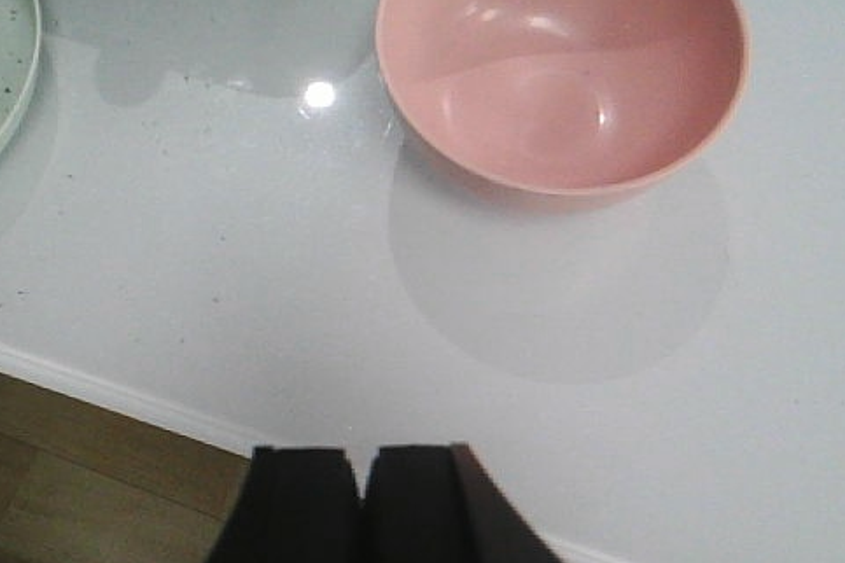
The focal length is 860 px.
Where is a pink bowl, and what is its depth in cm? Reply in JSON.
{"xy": [558, 37], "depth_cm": 36.3}
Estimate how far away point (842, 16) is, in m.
0.388
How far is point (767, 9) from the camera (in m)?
0.391
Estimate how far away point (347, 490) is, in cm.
9.9
